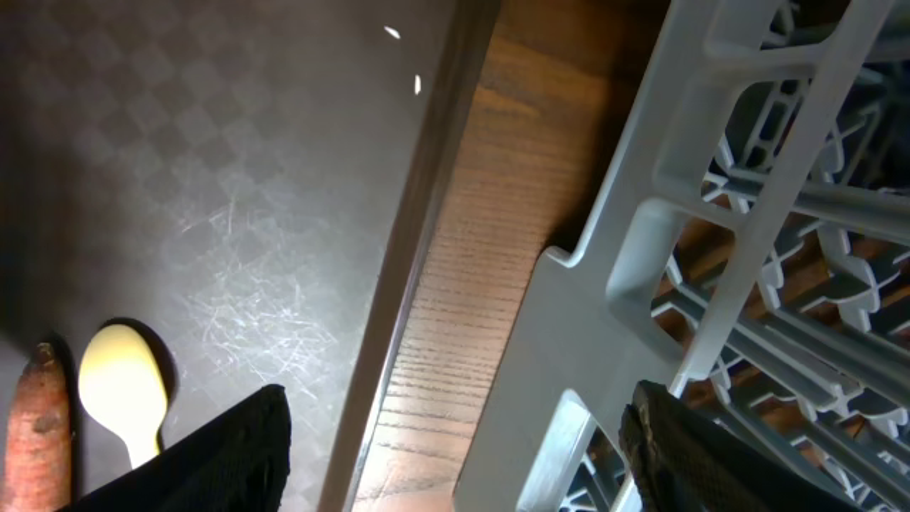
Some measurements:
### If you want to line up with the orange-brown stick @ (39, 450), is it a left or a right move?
left

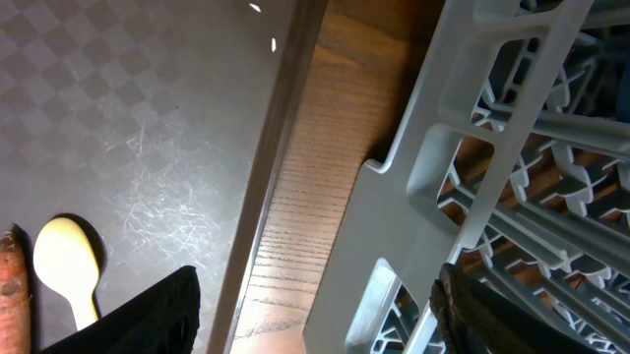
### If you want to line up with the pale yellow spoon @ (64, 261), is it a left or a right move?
left

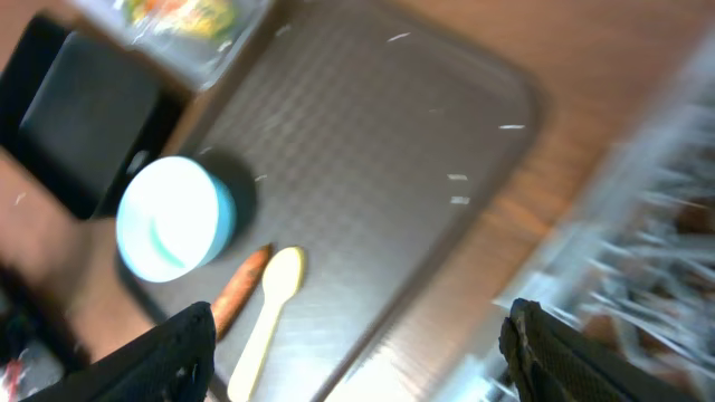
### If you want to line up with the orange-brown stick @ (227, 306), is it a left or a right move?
left

